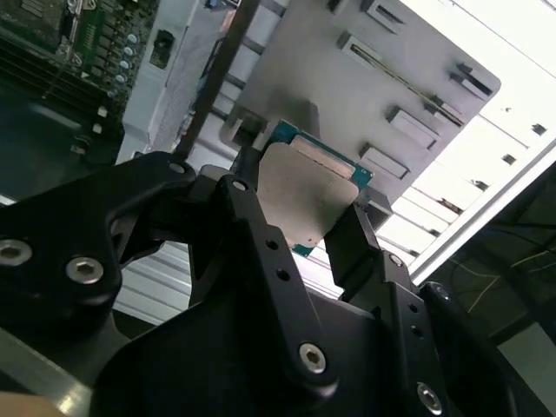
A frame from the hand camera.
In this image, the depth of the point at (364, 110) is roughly 14.1 in.
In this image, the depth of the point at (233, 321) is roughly 2.9 in.
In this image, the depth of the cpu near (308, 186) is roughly 5.7 in.
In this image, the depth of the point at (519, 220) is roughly 50.9 in.
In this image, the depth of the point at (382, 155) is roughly 14.5 in.
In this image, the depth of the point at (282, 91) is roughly 13.9 in.
